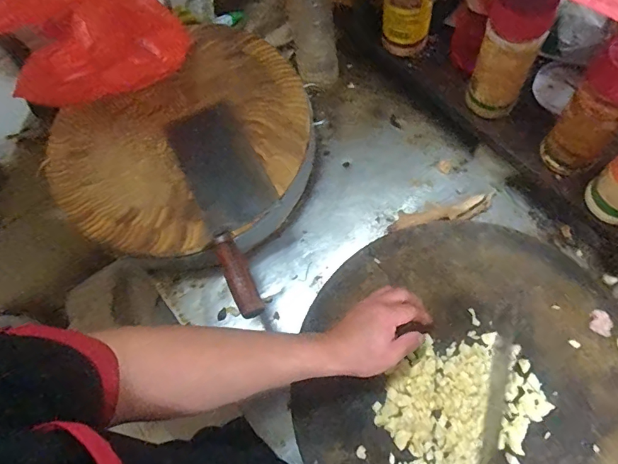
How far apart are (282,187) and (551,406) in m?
0.412

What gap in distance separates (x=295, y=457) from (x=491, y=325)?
28.3 cm

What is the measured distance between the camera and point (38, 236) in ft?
3.158

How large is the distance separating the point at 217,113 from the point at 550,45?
1.567 ft

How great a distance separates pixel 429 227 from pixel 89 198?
1.528 feet

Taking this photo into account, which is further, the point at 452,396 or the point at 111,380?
the point at 452,396

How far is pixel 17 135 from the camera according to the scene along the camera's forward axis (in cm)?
79.3

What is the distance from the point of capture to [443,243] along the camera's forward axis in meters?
0.579

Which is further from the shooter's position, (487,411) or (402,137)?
(402,137)

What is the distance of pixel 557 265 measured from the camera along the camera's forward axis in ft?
1.790

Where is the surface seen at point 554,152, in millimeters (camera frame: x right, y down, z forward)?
(299, -96, 540)

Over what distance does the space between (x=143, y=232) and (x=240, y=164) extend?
0.156 metres

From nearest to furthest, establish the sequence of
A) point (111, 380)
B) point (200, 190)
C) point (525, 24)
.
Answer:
point (111, 380), point (525, 24), point (200, 190)

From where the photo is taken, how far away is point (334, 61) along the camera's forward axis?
711 mm

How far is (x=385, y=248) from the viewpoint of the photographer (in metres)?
0.586

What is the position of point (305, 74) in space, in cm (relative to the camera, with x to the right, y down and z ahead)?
(-0.6, -25.3, 72.2)

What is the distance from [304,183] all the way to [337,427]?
33.4cm

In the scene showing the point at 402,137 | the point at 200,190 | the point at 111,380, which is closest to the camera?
the point at 111,380

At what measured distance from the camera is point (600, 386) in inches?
19.59

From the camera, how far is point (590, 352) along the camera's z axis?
509mm

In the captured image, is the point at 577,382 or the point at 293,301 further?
the point at 293,301

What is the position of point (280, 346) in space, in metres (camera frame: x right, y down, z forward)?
(-0.028, 0.113, 0.444)

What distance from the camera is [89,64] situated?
52.0 cm
